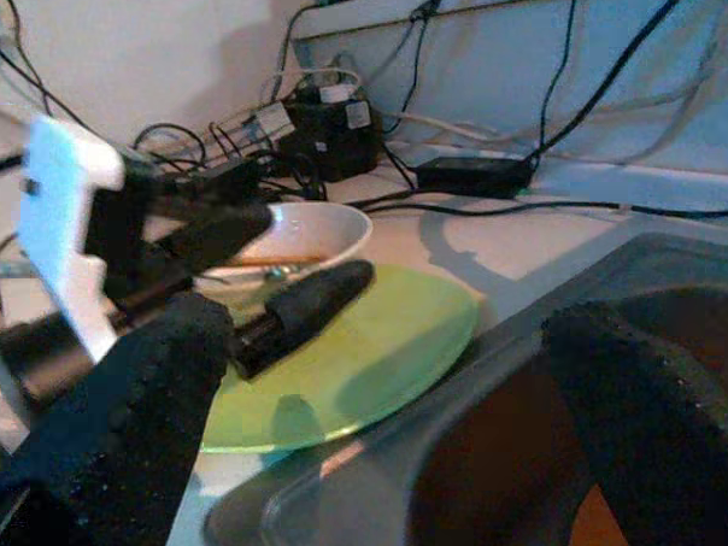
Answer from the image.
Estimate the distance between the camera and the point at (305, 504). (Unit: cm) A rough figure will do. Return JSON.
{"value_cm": 22}

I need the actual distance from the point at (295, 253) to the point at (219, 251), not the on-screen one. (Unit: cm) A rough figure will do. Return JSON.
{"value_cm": 15}

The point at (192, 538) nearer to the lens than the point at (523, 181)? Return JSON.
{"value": true}

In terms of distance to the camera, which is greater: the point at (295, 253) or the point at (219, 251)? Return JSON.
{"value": "point at (295, 253)"}

